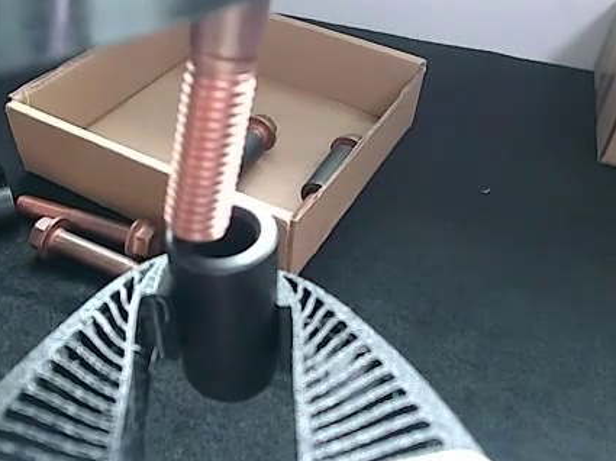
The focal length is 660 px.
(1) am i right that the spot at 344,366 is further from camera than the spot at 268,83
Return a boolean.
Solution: False
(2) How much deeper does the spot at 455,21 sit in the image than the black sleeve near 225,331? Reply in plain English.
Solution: That's about 343 millimetres.
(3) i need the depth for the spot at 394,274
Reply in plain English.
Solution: I'd estimate 305 millimetres.
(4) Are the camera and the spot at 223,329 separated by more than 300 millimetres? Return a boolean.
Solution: False
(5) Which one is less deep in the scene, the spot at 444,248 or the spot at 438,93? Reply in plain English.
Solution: The spot at 444,248, it seems.
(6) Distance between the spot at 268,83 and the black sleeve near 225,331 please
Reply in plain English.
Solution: roughly 305 millimetres
